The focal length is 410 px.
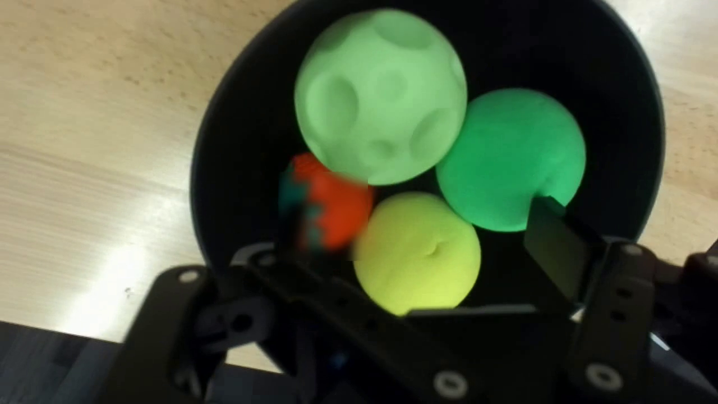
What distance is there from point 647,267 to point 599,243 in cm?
1.8

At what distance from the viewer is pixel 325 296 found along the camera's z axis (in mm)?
92

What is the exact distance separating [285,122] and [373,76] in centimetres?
5.6

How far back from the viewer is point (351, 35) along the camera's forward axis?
5.47 inches

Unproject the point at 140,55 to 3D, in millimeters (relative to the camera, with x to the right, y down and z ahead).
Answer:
(-100, -68, 188)

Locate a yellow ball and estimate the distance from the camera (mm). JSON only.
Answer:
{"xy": [418, 253], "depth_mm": 179}

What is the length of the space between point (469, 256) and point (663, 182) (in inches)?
4.90

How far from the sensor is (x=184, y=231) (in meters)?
0.229

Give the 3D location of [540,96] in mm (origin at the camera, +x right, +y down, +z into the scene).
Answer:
(74, -44, 169)

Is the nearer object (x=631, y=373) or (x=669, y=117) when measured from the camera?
(x=631, y=373)

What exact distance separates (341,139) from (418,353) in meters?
0.090

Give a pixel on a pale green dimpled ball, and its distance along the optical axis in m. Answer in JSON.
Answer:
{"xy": [382, 95], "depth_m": 0.138}

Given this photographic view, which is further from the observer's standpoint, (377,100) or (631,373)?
(377,100)

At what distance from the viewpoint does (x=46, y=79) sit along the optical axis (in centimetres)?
19.4

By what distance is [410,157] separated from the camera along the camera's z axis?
6.06 inches

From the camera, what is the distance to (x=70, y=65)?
0.191 metres

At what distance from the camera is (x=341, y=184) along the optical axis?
0.168m

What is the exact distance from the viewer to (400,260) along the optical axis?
0.588 ft
